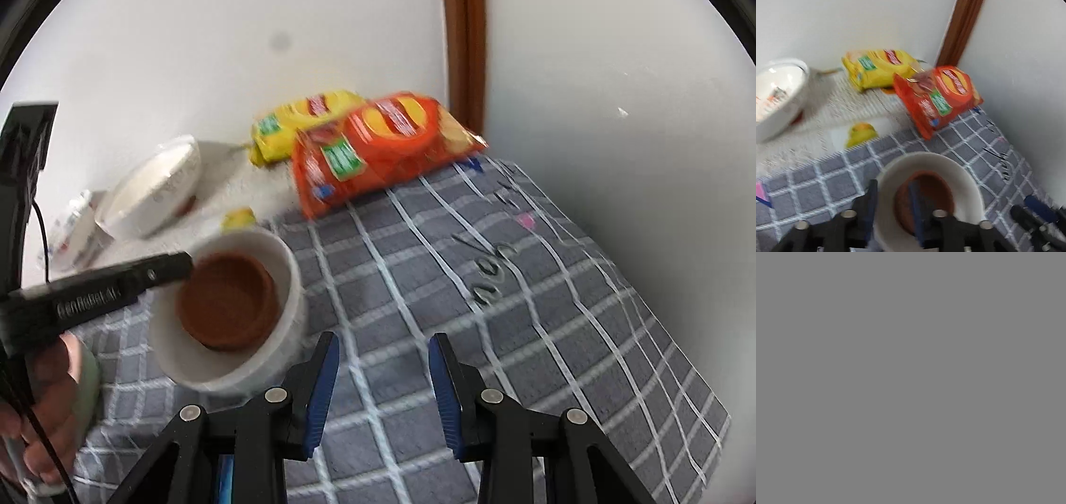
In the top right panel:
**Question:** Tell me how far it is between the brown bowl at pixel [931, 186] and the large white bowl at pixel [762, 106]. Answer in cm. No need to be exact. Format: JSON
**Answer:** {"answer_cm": 33}

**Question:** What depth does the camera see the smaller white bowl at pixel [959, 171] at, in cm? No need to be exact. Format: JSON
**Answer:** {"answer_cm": 17}

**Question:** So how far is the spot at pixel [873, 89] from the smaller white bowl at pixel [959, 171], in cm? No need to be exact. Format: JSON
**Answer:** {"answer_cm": 23}

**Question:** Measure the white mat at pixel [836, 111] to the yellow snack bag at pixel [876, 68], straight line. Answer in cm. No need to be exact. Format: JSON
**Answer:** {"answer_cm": 11}

